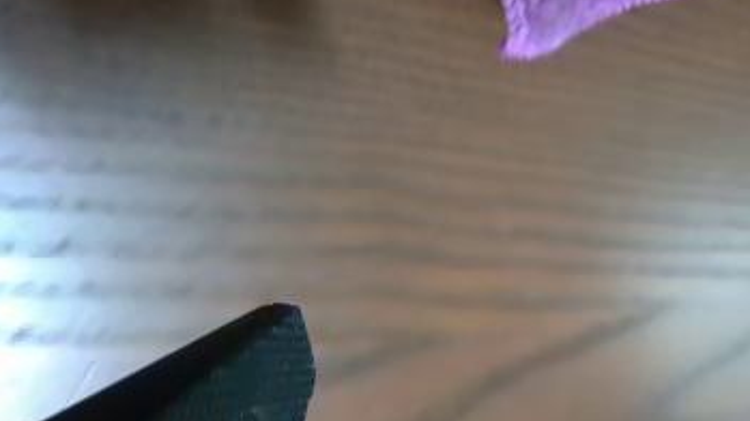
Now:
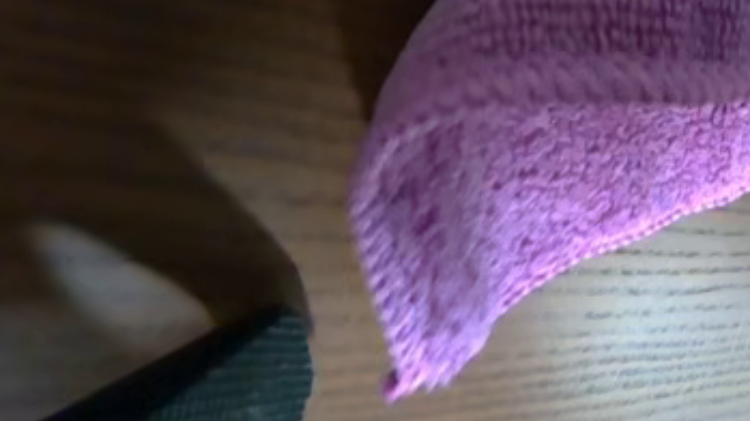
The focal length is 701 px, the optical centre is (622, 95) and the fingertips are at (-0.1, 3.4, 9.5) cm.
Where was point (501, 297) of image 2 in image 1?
[575, 18]
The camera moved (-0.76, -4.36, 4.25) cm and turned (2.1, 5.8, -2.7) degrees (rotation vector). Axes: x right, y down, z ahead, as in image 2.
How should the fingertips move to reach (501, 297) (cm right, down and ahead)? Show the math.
In image 1: (575, 18)
Lens distortion: small
Corrected for the turn = (575, 18) rotated by (-2.1, -5.8, 2.7) degrees = (506, 39)
Shift in y = 39 − 297 = -258 px
Pixels from centre = 39 − 95 = -56 px
Depth = (focal length × move down − pixels from centre × move ahead) / shift = (701 × (-4.36) − (-56) × 4.25) / (-258) = (-3056.36 − (-238)) / (-258) = -2818.36 / (-258) = 10.9 cm
Right of the camera = (x − centre x) × depth / focal length = (501 − 622) × 10.9 / 701 = -1.9 cm
Down from the camera = (y − centre y) × depth / focal length = (297 − 95) × 10.9 / 701 = 3.1 cm
From the fingertips = (right, down, depth) − fingertips = (-1.9, 3.1, 10.9) − (-0.1, 3.4, 9.5) = (-1.8, -0.3, 1.4) cm
Between the fingers? maybe
